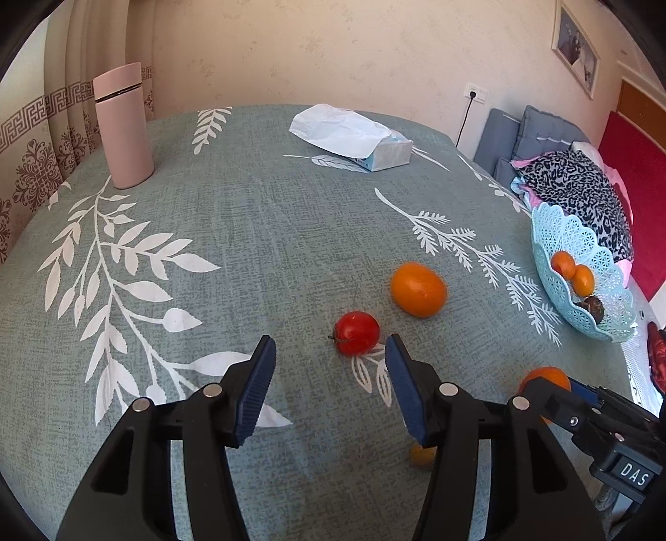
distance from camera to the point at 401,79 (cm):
88.0
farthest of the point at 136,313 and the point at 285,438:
point at 136,313
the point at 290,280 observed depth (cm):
18.6
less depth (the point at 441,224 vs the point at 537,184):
point at 441,224
